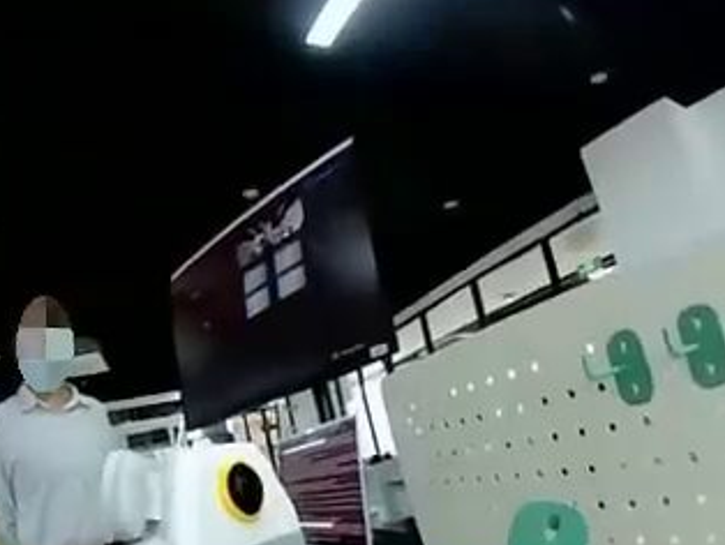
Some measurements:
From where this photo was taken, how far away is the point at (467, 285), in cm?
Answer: The camera is 479cm from the point at (467, 285).
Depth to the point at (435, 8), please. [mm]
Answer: That's 2145mm.
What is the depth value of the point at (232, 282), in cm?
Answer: 93cm or so.
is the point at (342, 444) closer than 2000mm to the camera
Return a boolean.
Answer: True
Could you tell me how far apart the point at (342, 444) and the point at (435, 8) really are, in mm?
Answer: Just about 2100mm.
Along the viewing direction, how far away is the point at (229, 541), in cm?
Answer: 17cm, roughly.
